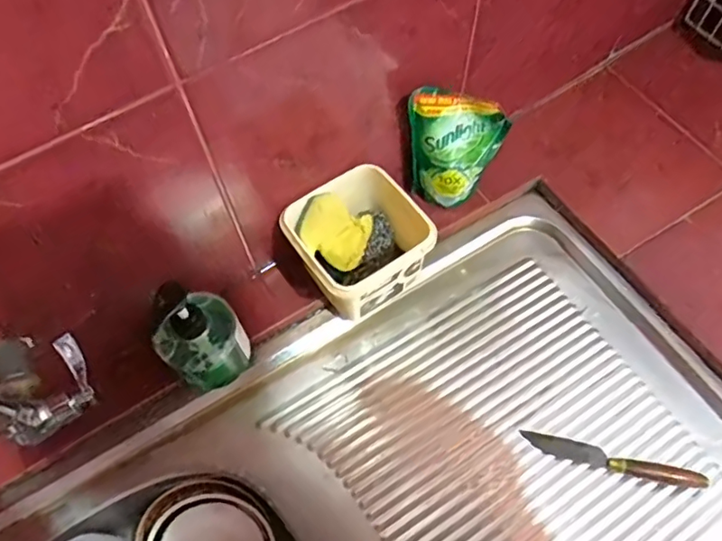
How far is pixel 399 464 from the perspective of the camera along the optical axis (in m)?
0.594

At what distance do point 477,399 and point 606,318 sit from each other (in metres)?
0.185

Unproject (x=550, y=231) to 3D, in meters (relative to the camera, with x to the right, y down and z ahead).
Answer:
(0.244, -0.050, 0.713)

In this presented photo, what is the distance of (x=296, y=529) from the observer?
577mm

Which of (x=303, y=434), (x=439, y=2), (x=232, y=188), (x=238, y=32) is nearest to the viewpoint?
(x=238, y=32)

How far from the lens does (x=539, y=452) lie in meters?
0.588

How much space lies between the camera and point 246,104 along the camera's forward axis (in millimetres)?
484

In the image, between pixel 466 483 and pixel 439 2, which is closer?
pixel 439 2

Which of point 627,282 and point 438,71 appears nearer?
point 438,71

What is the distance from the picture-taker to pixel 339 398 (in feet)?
2.093

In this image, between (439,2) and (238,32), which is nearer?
(238,32)

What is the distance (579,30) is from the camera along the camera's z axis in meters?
0.867

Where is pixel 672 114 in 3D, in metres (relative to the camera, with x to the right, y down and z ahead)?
(0.521, -0.261, 0.921)

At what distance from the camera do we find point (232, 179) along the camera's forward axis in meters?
0.547

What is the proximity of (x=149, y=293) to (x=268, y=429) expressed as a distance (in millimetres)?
197

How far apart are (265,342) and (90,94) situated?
0.354 metres

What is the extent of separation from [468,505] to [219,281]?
0.361 m

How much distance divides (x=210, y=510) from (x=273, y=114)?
43.4 cm

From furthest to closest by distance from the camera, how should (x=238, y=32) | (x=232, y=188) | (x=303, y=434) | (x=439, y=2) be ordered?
(x=303, y=434) → (x=232, y=188) → (x=439, y=2) → (x=238, y=32)

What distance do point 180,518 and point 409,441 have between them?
0.897 feet

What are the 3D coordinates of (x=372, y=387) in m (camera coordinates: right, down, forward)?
(0.013, 0.134, 0.641)

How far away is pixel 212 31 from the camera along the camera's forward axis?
0.402 meters

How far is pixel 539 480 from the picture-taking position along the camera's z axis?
1.893 feet
